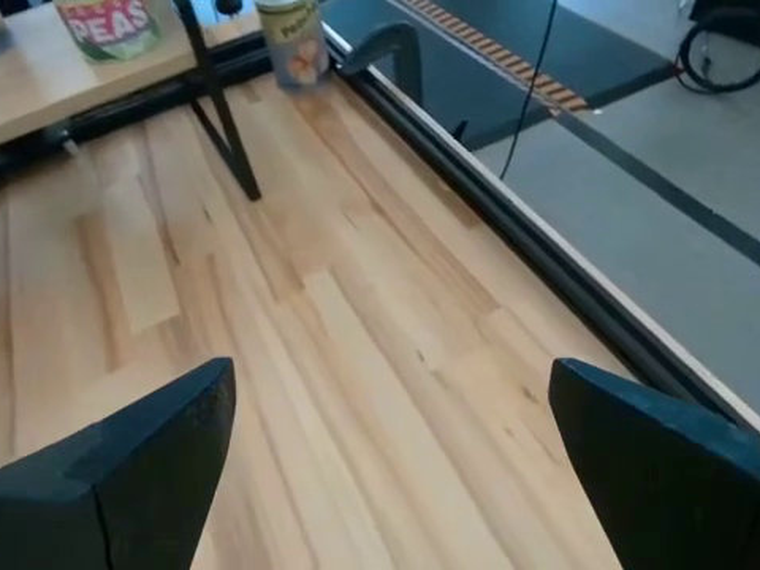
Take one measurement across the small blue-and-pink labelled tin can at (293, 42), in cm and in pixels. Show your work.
Actual size ≈ 6.0 cm
Edge pixels: (269, 47), (324, 36)
Size in the image = √((324 − 269)² + (47 − 36)²) = 56 px
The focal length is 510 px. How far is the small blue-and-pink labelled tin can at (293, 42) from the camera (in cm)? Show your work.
Depth = focal length × actual size ÷ size in the image = 510 × 6.0 ÷ 56 = 54.6 cm
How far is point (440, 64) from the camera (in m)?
2.182
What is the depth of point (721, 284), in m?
1.345
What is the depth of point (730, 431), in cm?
7.2
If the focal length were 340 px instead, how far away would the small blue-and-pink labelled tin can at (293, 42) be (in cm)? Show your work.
Depth = focal length × actual size ÷ size in the image = 340 × 6.0 ÷ 56 = 36.4 cm
